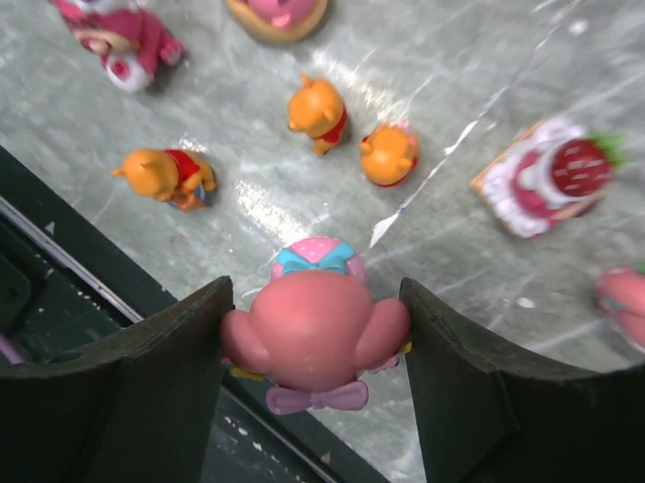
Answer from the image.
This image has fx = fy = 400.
Q1. Can you tell how far the point at (x=252, y=115) is from the camera (m)? Leave out the unit.
A1. 0.226

Q2. Is it the point at (x=499, y=290) or the point at (x=614, y=141) that's closer to the camera?
A2. point at (x=614, y=141)

Q3. Pick the farther one: the point at (x=122, y=21) or the point at (x=121, y=116).
A3. point at (x=121, y=116)

